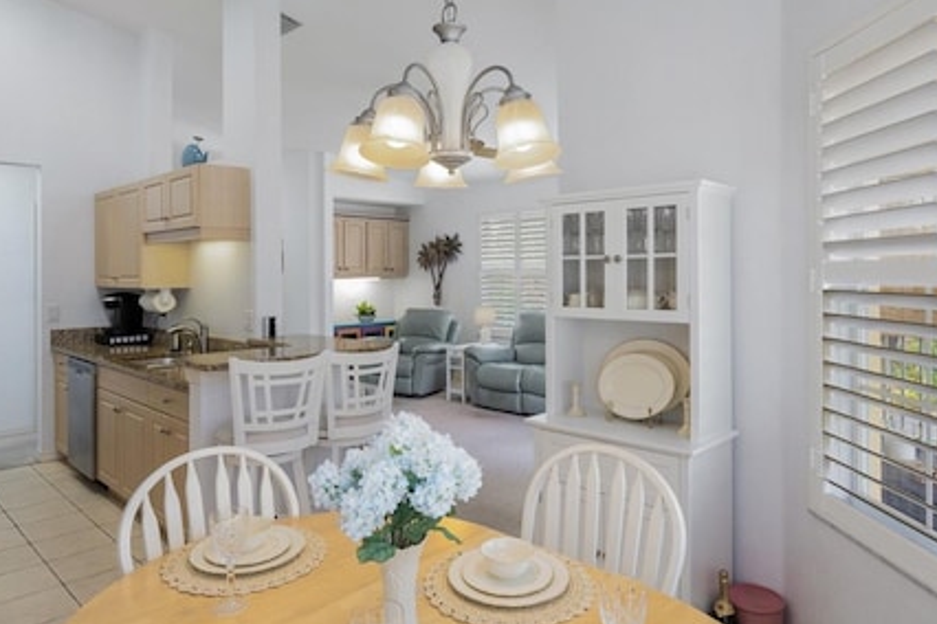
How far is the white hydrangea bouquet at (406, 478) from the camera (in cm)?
111.4
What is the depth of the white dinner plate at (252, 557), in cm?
150.4
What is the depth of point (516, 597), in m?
1.36
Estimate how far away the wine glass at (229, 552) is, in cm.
138.4
